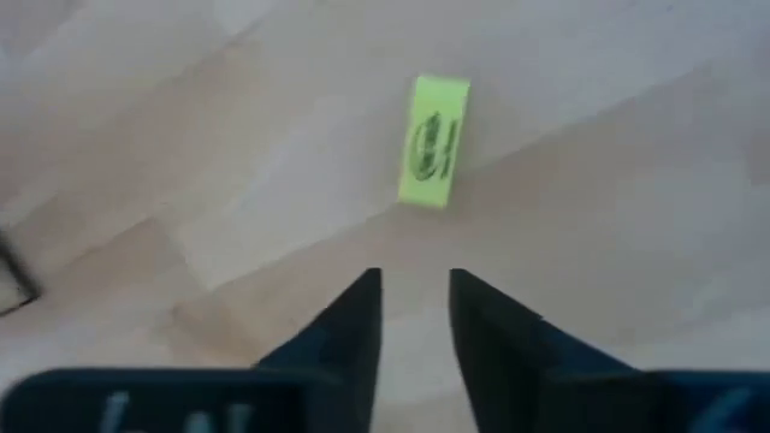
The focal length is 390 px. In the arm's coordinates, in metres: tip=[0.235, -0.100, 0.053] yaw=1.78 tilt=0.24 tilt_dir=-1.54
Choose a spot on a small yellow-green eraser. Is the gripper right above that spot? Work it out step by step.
Small yellow-green eraser: pixel (433, 140)
Going straight down, the gripper lands at: (442, 213)
Gap right in the image ≈ -0.006 m
Gap up in the image ≈ 0.032 m
Image right, in the arm's axes = (cos(yaw), sin(yaw)) = (cos(1.78), sin(1.78)) = (-0.208, 0.978)
Image up, in the arm's axes = (-sin(yaw), cos(yaw)) = (-0.978, -0.208)
Move = gap right × image right + gap up × image up = -0.006 × (-0.208, 0.978) + 0.032 × (-0.978, -0.208) = (-0.030, -0.013) m
Goal = tip + move = (0.235, -0.100) + (-0.030, -0.013) = (0.205, -0.113) m
Distance to move = √((-0.030)² + (-0.013)²) = 0.033 m
Lined up (within 0.02 m)? 0.033 ≥ 0.02, so no
